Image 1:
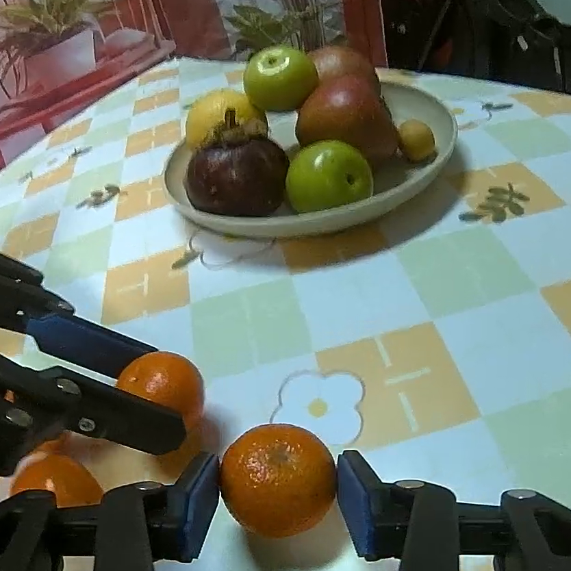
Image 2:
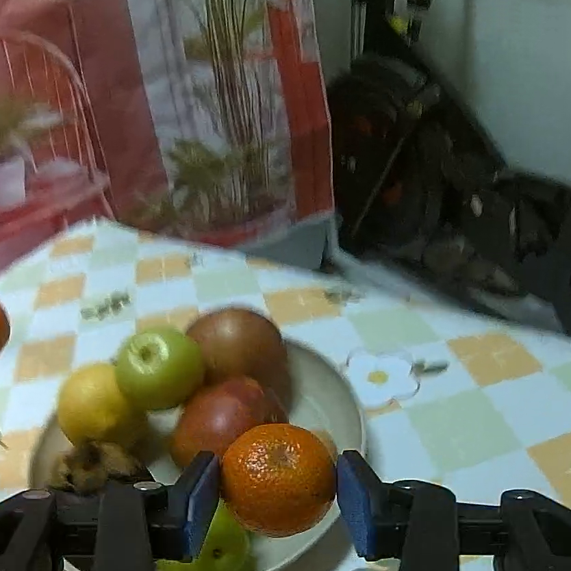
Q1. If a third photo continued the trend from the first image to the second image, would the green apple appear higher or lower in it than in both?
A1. Lower.

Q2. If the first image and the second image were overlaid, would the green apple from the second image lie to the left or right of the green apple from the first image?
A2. Left.

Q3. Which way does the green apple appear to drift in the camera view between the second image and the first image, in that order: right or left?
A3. Right.

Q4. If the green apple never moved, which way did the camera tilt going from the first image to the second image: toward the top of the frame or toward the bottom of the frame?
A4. Toward the top of the frame.

